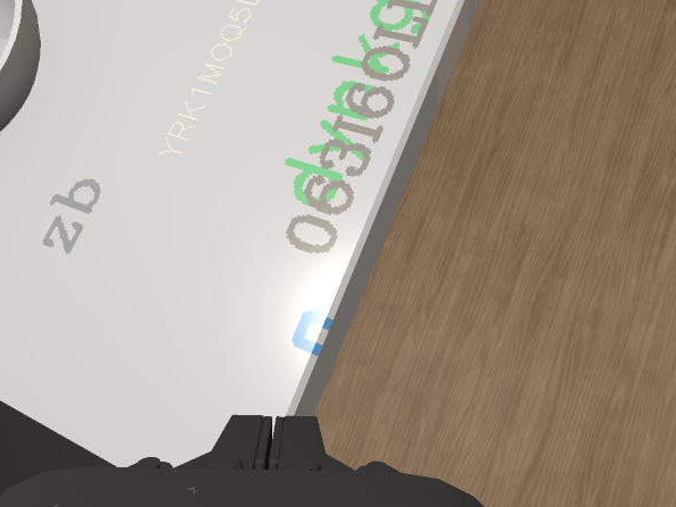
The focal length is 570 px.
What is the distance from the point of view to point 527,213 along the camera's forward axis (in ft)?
3.358

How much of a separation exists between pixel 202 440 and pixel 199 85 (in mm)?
135

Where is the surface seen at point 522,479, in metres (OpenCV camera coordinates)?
(0.288, 0.353, 0.905)

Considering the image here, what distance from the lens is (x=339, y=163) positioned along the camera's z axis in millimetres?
202

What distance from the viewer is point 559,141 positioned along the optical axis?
1.051 meters

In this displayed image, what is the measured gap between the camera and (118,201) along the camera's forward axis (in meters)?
0.216

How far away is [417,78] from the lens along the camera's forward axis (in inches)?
8.09

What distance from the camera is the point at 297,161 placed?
0.674 feet

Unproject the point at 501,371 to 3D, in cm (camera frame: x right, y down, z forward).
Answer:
(27.2, 19.6, 95.6)

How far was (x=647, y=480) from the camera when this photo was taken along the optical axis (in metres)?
0.872

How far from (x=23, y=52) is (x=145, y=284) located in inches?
3.95

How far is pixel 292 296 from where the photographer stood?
19.1cm

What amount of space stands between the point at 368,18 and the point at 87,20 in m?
0.128

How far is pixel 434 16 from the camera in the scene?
21.2cm

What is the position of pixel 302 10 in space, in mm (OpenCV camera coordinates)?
(-14, -98, 225)
